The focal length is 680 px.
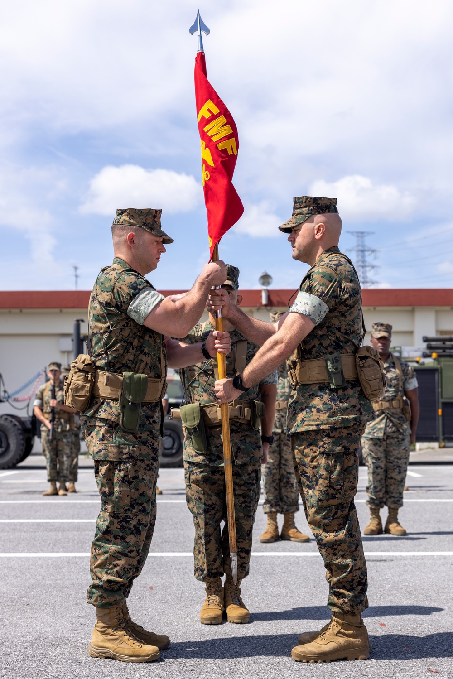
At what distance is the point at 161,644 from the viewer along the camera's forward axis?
140 inches

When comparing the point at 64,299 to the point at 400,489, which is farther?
the point at 64,299

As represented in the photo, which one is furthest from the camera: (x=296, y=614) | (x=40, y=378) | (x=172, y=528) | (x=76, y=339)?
(x=40, y=378)

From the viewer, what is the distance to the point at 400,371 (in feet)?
25.7

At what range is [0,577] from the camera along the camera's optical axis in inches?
205

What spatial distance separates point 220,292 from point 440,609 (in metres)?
2.39

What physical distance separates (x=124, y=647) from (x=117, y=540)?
0.52 meters

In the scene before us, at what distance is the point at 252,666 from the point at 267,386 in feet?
7.24

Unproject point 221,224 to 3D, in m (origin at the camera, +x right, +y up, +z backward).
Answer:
(-0.03, 0.70, -4.13)

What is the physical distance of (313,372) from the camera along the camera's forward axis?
3611 mm

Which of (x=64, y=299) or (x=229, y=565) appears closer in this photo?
(x=229, y=565)

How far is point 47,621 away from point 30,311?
62.2 ft

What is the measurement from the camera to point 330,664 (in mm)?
3336

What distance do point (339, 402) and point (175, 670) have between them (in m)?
1.53

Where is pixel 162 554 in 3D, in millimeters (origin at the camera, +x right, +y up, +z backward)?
(-564, -1888, -5984)

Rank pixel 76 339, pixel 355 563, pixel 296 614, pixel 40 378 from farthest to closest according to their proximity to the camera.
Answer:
pixel 40 378
pixel 76 339
pixel 296 614
pixel 355 563

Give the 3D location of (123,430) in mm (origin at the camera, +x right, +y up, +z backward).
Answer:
(-528, -471, -3506)

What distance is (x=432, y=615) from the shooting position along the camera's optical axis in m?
4.11

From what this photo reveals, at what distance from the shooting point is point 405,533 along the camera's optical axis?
271 inches

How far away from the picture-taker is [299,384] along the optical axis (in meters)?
3.71

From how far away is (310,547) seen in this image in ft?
20.6

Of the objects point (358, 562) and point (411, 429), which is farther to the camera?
point (411, 429)

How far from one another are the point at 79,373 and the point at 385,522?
5.10 meters
